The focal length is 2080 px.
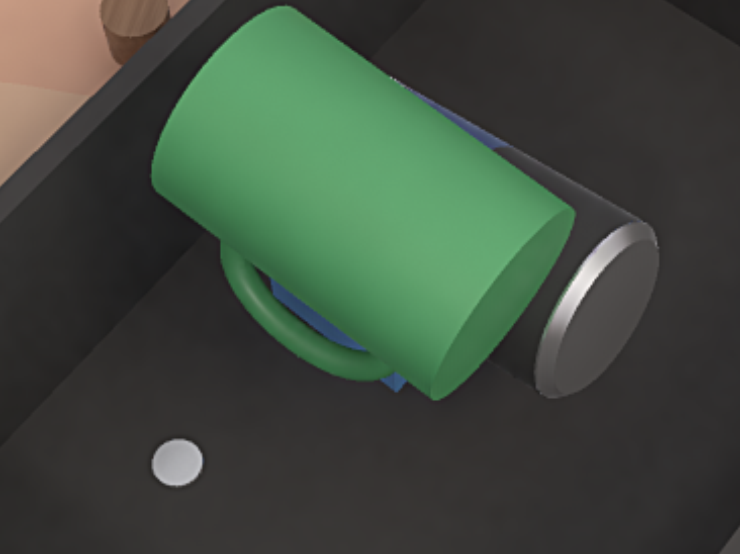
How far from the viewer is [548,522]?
2.395ft

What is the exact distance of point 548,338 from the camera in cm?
65.6

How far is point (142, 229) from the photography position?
29.38 inches

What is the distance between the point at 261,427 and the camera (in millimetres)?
752

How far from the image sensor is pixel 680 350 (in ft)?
2.489

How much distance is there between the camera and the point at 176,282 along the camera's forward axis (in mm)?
782
